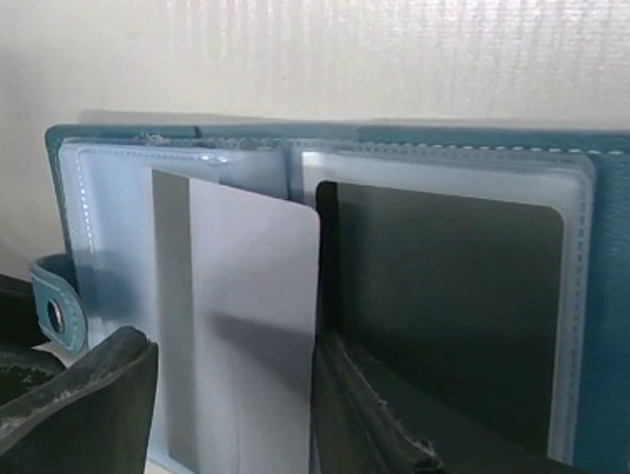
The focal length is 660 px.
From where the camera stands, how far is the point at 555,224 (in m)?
0.117

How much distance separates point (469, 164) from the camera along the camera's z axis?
12.3cm

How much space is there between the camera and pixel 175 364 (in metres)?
0.166

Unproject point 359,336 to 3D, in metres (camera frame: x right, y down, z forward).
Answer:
(0.009, 0.021, 0.142)

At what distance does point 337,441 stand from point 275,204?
48 millimetres

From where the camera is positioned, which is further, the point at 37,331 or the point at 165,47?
the point at 37,331

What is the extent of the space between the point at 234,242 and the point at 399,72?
0.049 metres

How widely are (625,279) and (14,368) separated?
6.27 inches

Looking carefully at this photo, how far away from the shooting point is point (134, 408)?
0.118m

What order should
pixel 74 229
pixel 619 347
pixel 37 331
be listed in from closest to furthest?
pixel 619 347
pixel 74 229
pixel 37 331

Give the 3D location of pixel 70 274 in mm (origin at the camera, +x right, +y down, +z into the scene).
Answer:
(-72, 11, 187)

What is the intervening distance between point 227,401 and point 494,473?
9.7cm

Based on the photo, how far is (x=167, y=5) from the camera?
6.33 inches

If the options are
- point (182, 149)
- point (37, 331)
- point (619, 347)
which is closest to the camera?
point (619, 347)

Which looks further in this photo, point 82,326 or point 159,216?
point 82,326

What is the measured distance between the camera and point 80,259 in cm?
17.9

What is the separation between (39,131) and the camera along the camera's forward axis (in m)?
0.205

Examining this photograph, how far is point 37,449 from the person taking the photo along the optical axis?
75 mm

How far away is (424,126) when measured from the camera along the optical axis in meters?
0.131

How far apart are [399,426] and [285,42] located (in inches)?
3.53

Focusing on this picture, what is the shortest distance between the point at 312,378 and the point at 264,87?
0.066 metres

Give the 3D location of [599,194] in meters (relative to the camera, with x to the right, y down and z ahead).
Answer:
(0.047, -0.007, 0.113)
